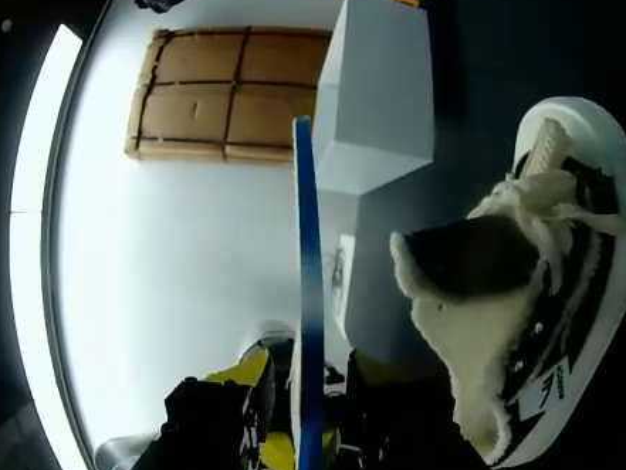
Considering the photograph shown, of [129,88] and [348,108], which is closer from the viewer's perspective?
[348,108]

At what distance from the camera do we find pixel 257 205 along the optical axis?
1531 millimetres

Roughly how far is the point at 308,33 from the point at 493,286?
1.725m

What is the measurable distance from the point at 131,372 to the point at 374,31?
6.549 ft

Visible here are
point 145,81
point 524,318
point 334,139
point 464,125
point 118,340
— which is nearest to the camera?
point 524,318

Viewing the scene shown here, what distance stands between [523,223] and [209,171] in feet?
5.100

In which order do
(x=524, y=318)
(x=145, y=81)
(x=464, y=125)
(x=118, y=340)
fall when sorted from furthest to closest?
1. (x=118, y=340)
2. (x=145, y=81)
3. (x=464, y=125)
4. (x=524, y=318)

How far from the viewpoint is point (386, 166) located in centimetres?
45.0

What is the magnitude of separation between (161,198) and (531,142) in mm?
1640

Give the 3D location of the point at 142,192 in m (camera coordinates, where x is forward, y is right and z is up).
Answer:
(1.454, -0.933, 0.242)

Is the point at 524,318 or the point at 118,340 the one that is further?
the point at 118,340

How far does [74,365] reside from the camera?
4.641 ft

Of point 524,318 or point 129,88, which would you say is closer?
point 524,318

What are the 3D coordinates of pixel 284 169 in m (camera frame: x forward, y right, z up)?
(1.535, -0.147, 0.339)

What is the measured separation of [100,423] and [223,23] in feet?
9.238

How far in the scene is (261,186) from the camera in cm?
152.8

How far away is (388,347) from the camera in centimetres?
46.4

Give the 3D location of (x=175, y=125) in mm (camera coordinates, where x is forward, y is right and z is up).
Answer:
(1367, -707, 570)

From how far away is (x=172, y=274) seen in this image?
58.71 inches

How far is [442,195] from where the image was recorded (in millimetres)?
351

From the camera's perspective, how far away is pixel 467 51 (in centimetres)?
28.2

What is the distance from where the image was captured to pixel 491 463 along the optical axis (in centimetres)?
12.3

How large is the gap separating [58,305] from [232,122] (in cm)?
161.5
